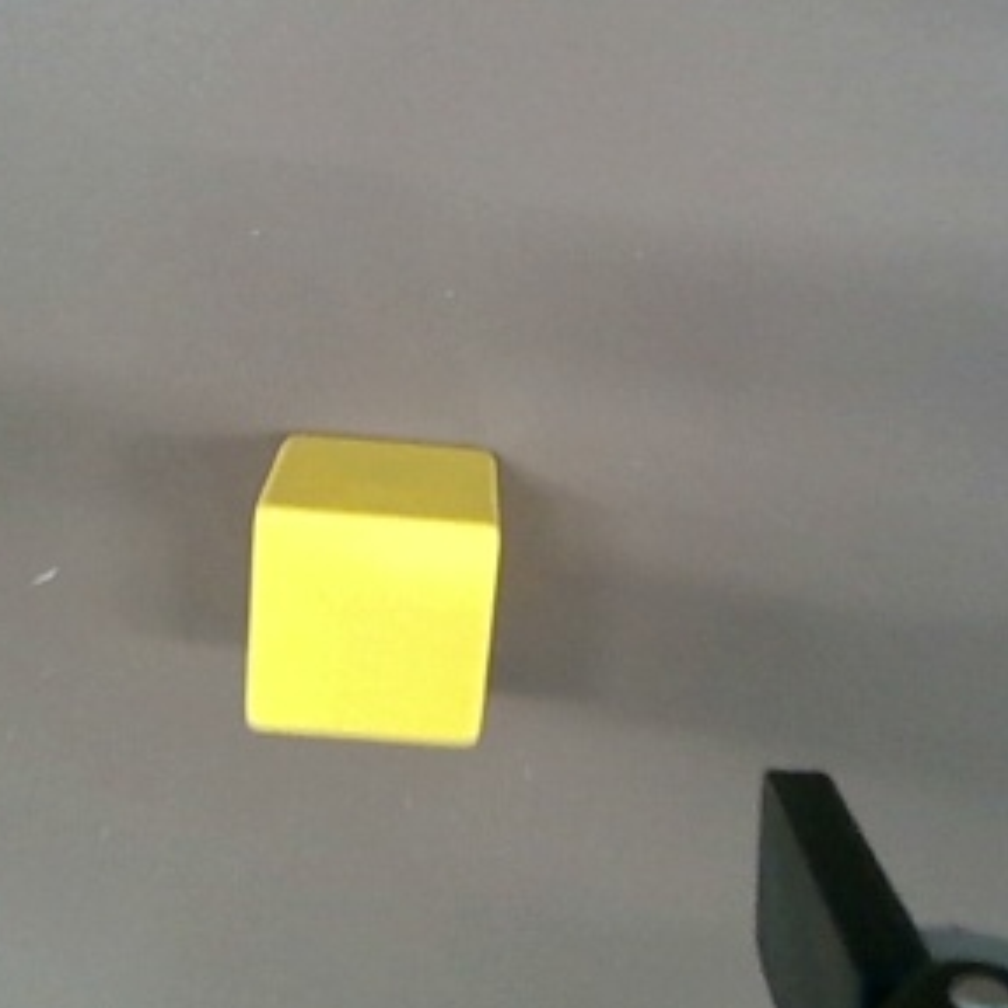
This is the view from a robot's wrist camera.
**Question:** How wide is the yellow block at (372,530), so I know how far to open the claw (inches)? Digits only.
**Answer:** 1.9

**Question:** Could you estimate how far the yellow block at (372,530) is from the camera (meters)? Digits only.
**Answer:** 0.274

